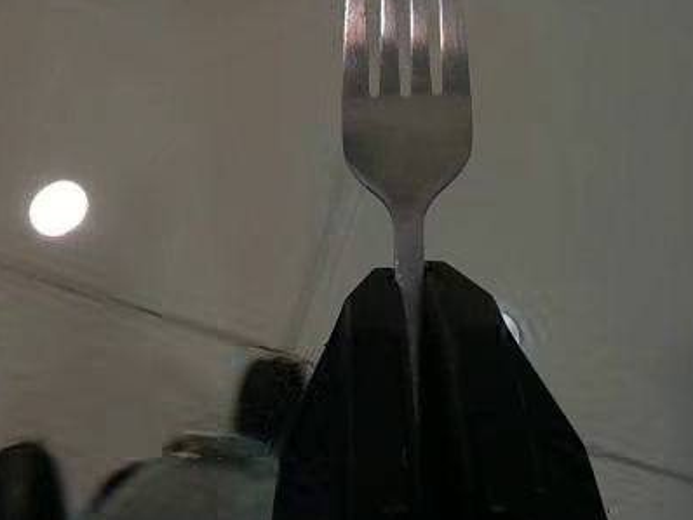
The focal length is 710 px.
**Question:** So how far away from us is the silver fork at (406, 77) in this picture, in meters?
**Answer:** About 0.120 meters

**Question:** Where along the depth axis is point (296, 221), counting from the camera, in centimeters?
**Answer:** About 74.5 centimeters

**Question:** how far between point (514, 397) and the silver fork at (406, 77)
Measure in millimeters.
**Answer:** About 63 millimeters

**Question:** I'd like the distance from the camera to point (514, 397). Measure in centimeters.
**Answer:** About 7.7 centimeters

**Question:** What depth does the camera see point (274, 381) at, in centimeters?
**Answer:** About 71.1 centimeters

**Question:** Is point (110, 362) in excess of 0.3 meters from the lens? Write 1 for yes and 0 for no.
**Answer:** 1

